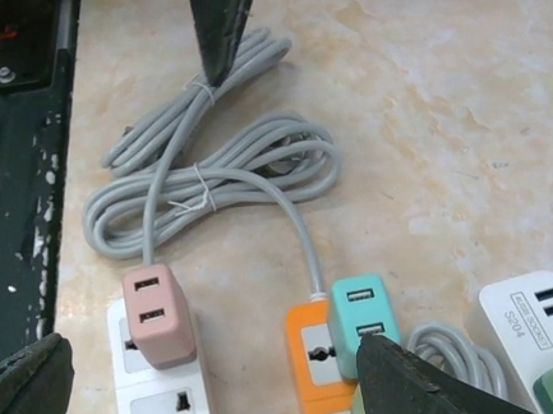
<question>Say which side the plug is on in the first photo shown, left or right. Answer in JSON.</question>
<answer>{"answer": "left"}</answer>
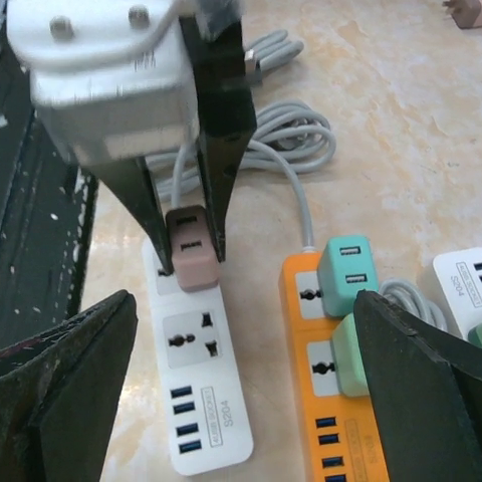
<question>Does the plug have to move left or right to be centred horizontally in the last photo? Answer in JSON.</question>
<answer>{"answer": "left"}</answer>
